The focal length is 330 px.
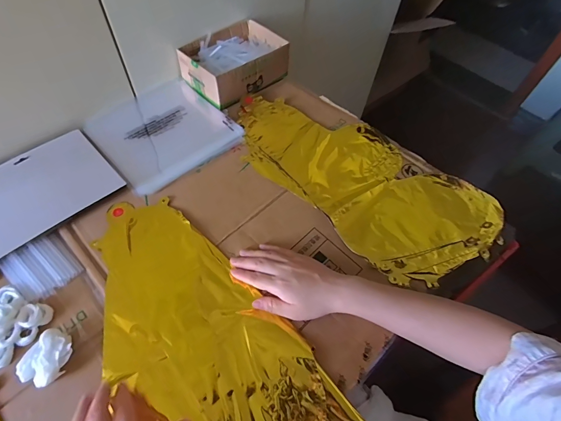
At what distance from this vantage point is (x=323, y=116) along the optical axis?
65.1cm

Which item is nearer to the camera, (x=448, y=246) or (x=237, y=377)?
(x=237, y=377)

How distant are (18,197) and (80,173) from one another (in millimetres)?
91

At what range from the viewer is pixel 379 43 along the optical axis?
124.0 cm

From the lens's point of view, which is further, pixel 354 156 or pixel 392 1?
pixel 392 1

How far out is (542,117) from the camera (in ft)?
6.680

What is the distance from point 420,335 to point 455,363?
56 mm

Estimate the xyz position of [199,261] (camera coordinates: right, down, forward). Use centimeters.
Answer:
(-11.0, 6.8, 43.4)

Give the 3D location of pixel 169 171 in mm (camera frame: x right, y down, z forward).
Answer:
(-184, -64, 533)

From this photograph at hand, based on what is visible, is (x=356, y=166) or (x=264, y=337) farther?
(x=356, y=166)

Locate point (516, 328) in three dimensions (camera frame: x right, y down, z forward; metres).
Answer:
(0.264, 0.132, 0.375)

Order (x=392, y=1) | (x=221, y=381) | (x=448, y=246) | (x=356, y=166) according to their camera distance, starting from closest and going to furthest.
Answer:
(x=221, y=381) < (x=448, y=246) < (x=356, y=166) < (x=392, y=1)

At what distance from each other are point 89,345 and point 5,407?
94 millimetres

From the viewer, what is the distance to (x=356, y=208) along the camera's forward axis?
1.681 feet

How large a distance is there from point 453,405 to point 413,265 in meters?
0.447

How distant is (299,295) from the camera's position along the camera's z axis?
1.280 feet

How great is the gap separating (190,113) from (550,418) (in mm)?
629

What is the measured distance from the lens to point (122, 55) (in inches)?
21.97

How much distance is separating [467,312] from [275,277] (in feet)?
0.743

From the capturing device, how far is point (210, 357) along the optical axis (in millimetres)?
376

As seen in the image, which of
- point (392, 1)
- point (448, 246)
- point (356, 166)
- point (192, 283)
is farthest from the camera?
point (392, 1)

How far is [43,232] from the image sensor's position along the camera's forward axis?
45.0 cm

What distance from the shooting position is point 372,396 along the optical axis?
551 mm
